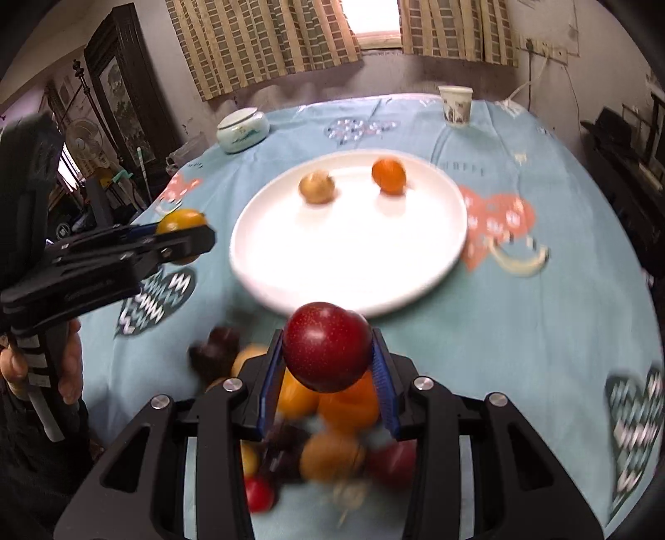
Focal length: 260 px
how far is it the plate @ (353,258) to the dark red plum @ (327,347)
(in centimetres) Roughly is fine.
~17 centimeters.
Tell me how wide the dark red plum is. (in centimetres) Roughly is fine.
~4 centimeters.
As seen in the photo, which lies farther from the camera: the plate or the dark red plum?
The plate.
